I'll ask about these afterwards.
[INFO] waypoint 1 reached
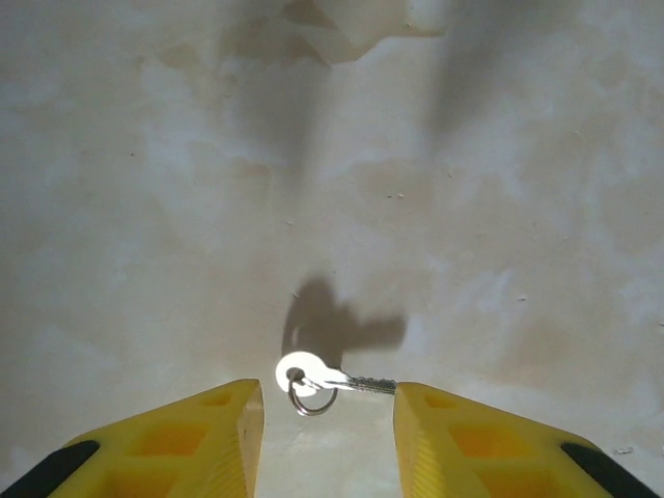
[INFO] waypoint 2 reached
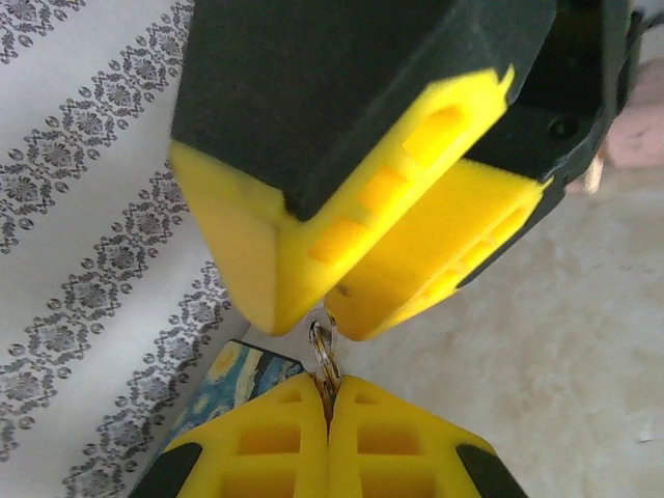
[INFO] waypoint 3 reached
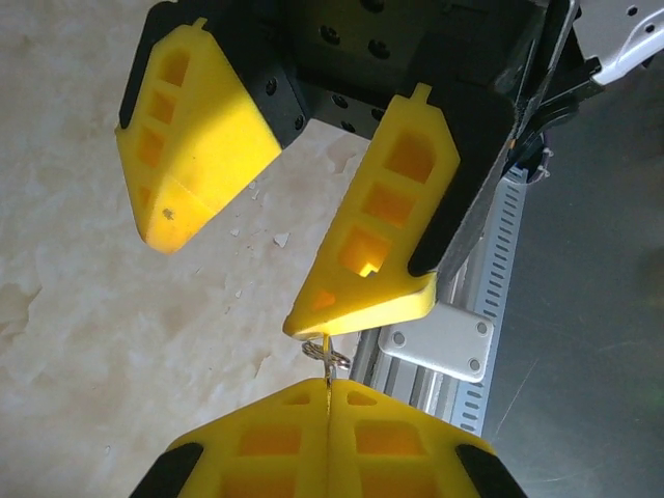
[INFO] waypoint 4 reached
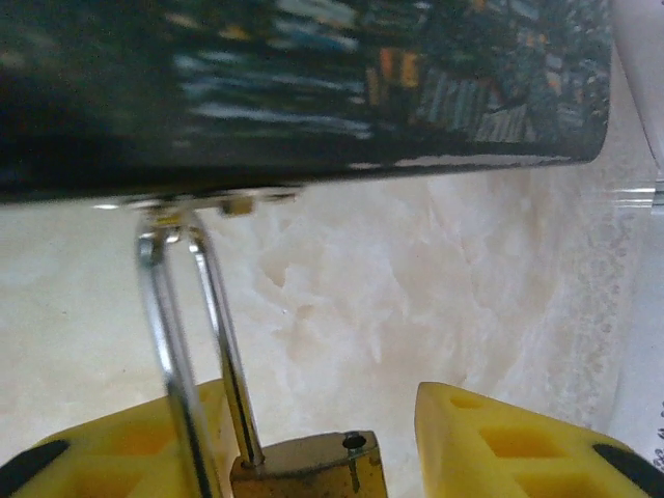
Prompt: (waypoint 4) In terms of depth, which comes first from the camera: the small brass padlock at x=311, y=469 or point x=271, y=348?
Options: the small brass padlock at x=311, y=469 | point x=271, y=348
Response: the small brass padlock at x=311, y=469

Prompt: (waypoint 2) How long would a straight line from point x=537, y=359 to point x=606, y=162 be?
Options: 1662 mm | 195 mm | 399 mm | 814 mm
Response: 195 mm

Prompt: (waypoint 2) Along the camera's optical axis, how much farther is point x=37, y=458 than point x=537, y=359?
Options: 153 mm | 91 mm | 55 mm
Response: 153 mm

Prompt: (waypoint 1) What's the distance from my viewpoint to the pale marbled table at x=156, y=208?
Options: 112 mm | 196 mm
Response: 112 mm

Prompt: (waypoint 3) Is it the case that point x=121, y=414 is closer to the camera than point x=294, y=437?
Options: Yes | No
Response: No

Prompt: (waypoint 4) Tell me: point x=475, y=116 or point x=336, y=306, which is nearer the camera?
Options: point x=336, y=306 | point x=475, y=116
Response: point x=475, y=116

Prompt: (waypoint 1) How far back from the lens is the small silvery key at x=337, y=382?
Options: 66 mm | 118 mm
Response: 118 mm

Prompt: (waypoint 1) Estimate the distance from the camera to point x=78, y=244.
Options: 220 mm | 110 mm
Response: 110 mm

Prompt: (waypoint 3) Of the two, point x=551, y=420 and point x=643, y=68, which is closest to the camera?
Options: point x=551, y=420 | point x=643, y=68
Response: point x=551, y=420

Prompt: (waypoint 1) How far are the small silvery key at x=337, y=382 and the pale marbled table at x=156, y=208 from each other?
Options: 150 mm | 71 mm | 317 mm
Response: 71 mm

